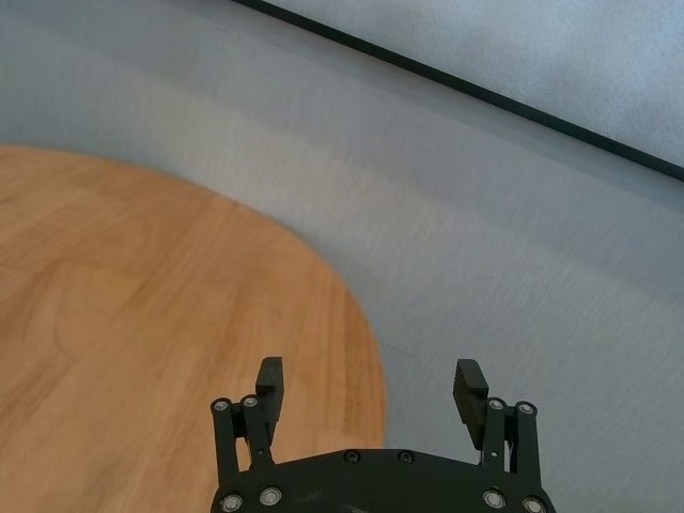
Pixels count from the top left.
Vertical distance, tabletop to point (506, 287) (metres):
0.044
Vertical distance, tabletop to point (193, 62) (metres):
0.155
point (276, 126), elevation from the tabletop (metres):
0.119
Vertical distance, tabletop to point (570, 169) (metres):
0.205
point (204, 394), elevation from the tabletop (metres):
0.000
